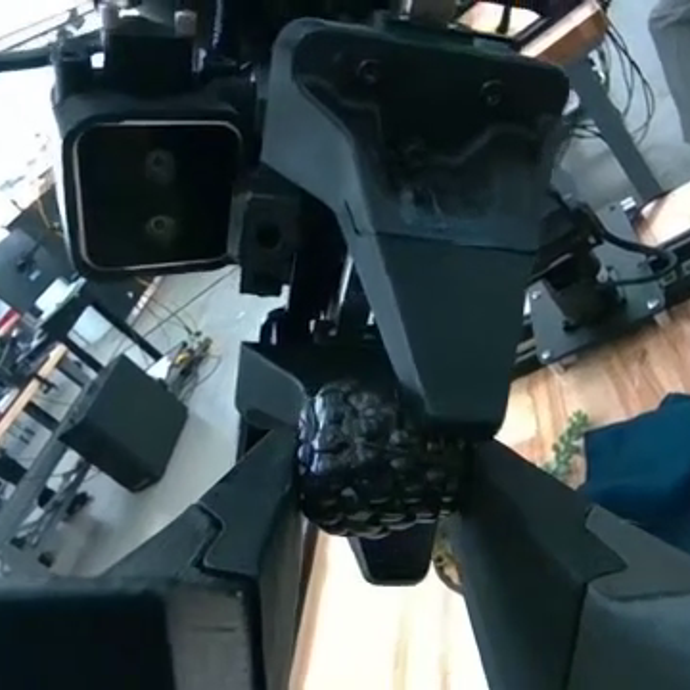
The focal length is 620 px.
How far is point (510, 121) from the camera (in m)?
0.12
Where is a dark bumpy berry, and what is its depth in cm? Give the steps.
Location: (382, 472)
Edges: (297, 456), (464, 465)
Span in the image = √((464 - 297)² + (465 - 456)²) = 167 px
Actual span ≈ 2.4 cm
Distance = focal length × actual span / span in the image = 620 × 2.4 / 167 = 8.9 cm
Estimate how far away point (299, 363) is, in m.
0.16
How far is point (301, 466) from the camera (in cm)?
9.0
